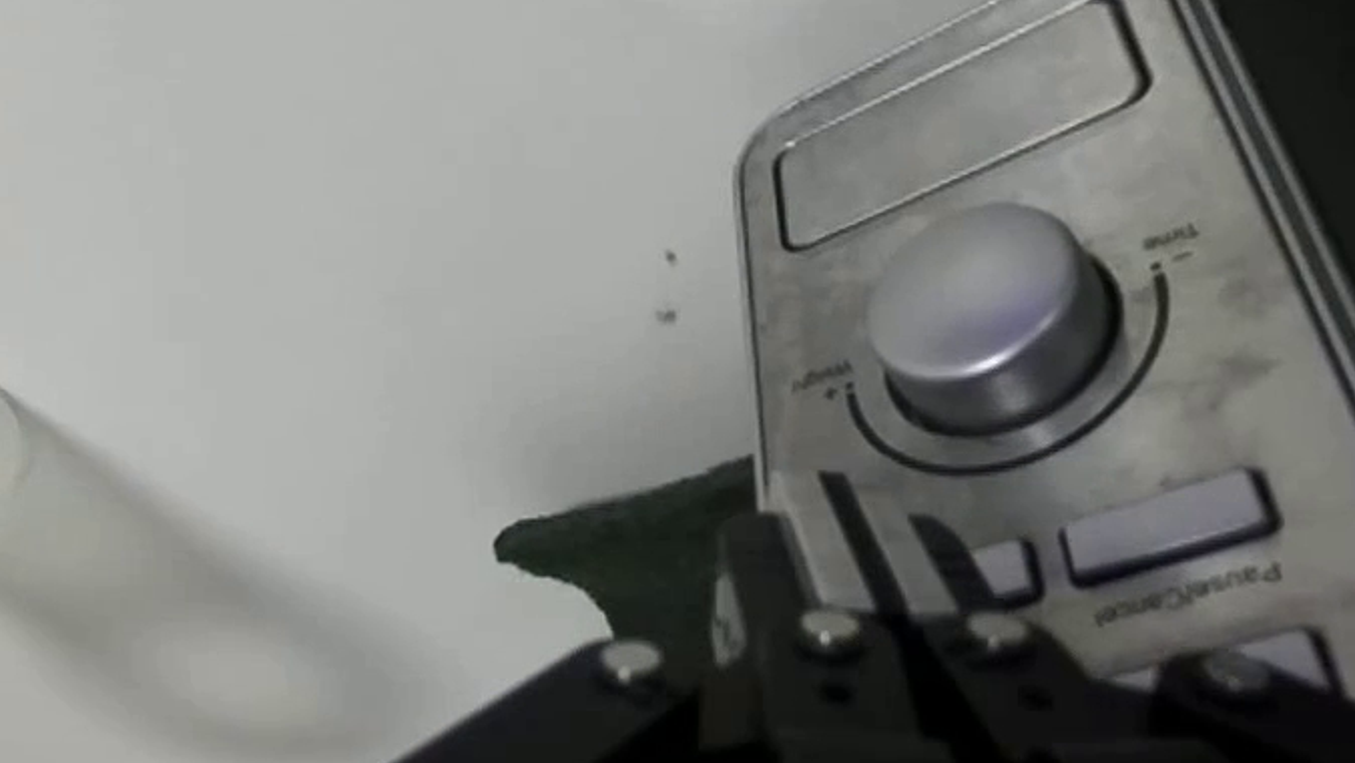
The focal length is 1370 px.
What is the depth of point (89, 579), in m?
0.418
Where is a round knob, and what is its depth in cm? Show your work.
Position in the image: (990, 314)
Edge pixels: (883, 372), (1100, 264)
Apparent span = sqrt((1100 - 883)^2 + (372 - 264)^2) = 242 px
Actual span: about 3.1 cm
Depth = focal length * actual span / apparent span = 1370 * 3.1 / 242 = 17.5 cm
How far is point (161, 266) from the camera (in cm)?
31.6
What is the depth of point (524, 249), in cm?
30.7
